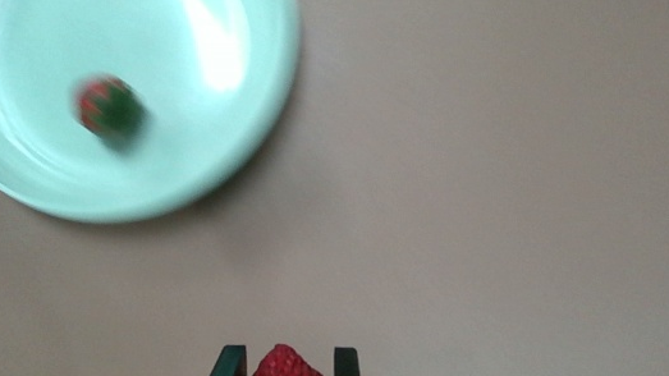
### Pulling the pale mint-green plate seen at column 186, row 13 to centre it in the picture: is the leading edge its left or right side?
Right.

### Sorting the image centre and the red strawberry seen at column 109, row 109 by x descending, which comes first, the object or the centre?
The centre.

